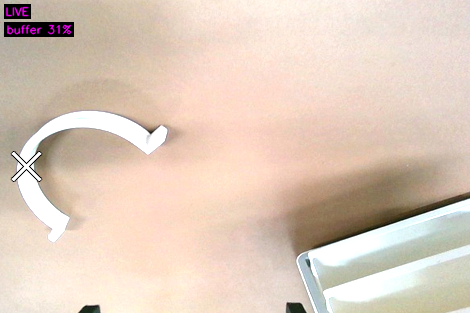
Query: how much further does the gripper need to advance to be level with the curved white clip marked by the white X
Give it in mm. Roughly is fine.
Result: 170 mm
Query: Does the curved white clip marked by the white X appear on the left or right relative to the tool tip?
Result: left
